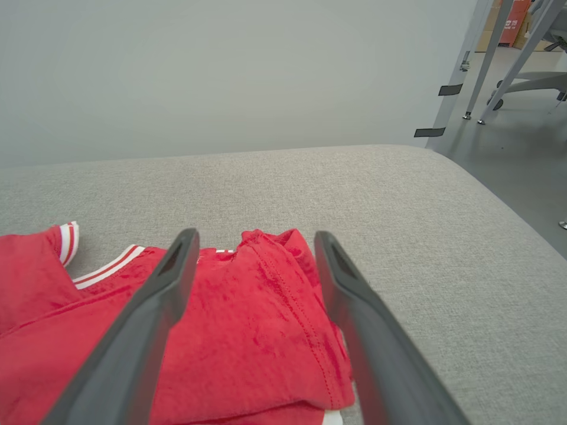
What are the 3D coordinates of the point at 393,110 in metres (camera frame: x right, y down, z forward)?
(0.233, -0.218, 0.649)

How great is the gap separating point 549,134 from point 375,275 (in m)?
1.700

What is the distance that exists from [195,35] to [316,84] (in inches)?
9.81

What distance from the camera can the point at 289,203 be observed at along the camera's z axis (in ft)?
1.112

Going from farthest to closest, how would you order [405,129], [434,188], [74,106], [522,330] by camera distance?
1. [405,129]
2. [74,106]
3. [434,188]
4. [522,330]

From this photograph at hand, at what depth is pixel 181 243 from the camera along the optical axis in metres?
0.094

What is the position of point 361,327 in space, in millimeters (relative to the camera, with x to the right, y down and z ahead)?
(19, 28, 74)

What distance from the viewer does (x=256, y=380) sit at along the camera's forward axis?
165 millimetres

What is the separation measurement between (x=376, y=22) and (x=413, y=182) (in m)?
0.332

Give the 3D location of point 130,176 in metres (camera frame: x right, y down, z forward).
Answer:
(-0.211, -0.049, 0.376)

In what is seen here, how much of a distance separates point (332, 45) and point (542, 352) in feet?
1.745

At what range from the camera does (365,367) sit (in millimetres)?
69

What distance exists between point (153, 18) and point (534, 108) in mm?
2009

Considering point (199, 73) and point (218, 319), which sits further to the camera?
point (199, 73)

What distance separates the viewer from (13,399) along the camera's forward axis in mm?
145

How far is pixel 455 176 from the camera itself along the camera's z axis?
42.4 centimetres

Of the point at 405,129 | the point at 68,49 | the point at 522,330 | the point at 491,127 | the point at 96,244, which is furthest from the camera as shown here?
the point at 491,127

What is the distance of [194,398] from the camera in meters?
0.157

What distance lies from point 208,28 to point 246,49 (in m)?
0.077

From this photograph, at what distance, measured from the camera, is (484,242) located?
0.315 metres

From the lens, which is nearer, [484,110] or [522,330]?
[522,330]

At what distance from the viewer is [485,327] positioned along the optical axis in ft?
0.790

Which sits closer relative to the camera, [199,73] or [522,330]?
[522,330]
